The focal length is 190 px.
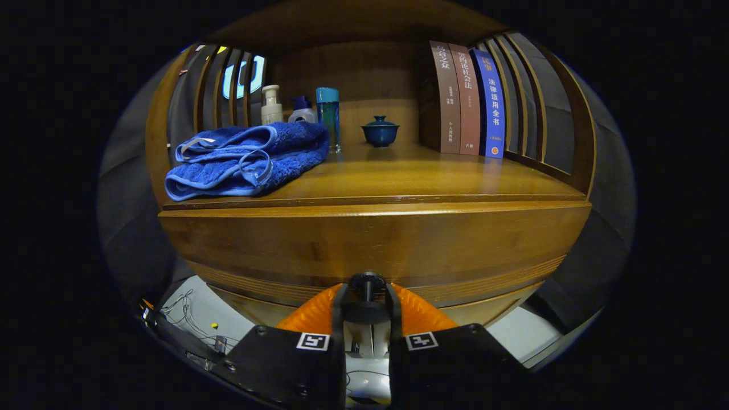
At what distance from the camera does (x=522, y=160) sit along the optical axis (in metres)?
0.219

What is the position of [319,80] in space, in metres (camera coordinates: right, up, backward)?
(-0.119, 0.370, -0.331)

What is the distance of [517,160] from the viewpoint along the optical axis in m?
0.232

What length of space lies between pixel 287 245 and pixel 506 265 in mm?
177

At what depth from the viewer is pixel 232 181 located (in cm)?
12.4

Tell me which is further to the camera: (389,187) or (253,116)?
(253,116)

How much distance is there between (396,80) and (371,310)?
488mm

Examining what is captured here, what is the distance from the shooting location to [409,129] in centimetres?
39.8

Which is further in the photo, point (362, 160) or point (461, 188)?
point (362, 160)

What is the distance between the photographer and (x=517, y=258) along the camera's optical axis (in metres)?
0.118

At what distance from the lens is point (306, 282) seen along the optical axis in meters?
0.136

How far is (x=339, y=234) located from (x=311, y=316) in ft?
0.195

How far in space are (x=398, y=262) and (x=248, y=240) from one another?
0.112 m

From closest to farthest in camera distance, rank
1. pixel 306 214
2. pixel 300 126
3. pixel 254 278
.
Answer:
pixel 306 214 < pixel 254 278 < pixel 300 126

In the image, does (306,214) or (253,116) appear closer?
(306,214)

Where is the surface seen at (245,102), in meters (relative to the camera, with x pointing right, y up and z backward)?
(-0.264, 0.270, -0.261)

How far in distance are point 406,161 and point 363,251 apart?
0.450 ft

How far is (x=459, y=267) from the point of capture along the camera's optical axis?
0.123 metres

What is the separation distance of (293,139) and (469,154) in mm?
266

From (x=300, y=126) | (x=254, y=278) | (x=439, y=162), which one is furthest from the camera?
(x=439, y=162)

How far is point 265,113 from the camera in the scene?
0.860 ft

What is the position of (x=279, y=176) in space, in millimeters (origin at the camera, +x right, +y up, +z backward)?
(-71, 33, -134)

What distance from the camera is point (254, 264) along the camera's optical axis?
13.2 centimetres
